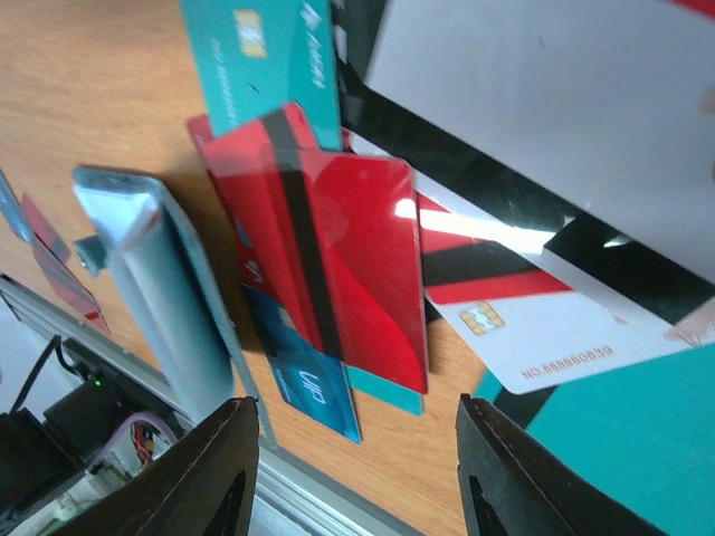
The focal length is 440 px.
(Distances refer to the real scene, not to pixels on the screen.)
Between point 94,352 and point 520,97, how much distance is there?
1.644ft

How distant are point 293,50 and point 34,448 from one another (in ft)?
1.43

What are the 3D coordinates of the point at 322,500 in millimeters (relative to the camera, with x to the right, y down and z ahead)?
(-22, 160, 297)

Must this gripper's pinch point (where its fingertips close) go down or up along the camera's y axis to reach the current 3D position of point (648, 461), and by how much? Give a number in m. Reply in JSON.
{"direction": "down", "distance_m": 0.020}

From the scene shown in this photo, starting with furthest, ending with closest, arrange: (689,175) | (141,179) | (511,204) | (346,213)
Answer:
(141,179) > (346,213) > (511,204) > (689,175)

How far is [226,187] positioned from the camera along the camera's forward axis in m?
0.16

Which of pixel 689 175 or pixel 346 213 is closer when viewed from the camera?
pixel 689 175

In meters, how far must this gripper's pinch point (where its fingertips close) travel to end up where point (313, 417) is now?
0.14

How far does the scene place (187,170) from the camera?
6.97 inches

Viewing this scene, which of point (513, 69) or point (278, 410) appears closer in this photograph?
point (513, 69)

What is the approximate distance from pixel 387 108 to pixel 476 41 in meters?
0.03

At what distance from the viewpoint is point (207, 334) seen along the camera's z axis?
18.3cm

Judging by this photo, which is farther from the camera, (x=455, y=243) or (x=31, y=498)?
(x=31, y=498)

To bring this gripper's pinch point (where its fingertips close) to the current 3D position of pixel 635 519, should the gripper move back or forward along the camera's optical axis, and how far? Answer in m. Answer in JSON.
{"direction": "back", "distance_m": 0.043}

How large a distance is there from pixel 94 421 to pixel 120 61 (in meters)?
0.37

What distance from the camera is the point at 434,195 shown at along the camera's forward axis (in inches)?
4.31

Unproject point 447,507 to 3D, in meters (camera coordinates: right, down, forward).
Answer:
(0.043, 0.113, 0.203)

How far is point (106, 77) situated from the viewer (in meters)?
0.17

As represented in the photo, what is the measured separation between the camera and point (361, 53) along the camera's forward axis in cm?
10.2

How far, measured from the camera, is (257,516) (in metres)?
0.41

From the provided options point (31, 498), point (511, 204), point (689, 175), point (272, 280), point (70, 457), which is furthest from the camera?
point (70, 457)

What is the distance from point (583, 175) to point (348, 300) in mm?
85

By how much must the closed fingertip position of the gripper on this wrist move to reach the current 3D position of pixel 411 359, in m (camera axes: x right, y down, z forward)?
(0.019, -0.002, 0.051)

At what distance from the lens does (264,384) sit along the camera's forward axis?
0.25 metres

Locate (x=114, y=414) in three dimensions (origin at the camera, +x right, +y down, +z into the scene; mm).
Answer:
(-236, 147, 428)

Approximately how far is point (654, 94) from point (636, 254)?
0.03 m

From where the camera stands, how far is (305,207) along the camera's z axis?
138mm
